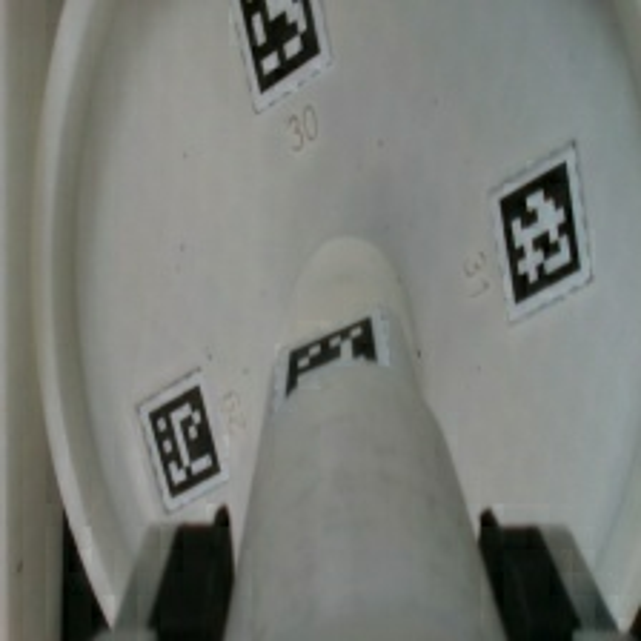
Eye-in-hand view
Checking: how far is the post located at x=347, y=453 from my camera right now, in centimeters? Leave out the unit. 7.0
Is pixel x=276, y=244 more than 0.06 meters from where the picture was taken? Yes
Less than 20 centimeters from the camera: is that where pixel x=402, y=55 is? Yes
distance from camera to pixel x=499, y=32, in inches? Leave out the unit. 5.2
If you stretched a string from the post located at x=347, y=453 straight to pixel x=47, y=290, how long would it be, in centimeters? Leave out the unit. 11.8
